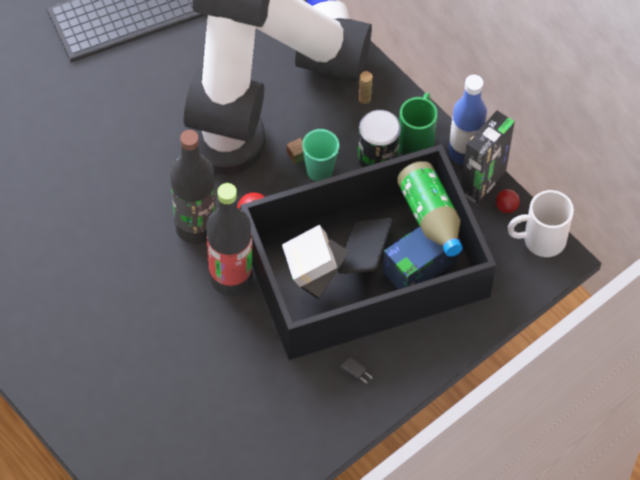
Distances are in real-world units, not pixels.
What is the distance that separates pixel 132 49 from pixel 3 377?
28.19 inches

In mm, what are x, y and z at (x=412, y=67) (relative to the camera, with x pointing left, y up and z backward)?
(-203, 379, -4726)

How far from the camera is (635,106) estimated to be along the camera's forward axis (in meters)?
4.038

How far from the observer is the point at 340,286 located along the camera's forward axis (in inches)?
150.79

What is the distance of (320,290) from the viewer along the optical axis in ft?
12.249

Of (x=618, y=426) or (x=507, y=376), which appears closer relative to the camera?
(x=507, y=376)

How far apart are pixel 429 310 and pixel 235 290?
1.131 feet

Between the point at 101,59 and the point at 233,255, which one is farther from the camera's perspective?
the point at 101,59

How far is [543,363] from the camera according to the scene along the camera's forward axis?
3.330 metres

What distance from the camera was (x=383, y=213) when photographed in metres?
3.905

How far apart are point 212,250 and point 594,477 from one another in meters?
0.947

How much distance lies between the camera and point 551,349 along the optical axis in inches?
130.14

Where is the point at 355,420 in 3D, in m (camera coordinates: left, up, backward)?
(-0.061, -0.311, -3.706)

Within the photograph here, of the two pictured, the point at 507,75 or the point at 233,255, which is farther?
the point at 507,75

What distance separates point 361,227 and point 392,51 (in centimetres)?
97.9

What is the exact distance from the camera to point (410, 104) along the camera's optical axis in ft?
12.835

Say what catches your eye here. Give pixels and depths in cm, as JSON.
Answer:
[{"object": "bottle", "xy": [192, 190], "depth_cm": 370.9}, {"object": "cup", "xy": [320, 153], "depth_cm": 393.9}]

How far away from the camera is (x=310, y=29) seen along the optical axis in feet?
12.620
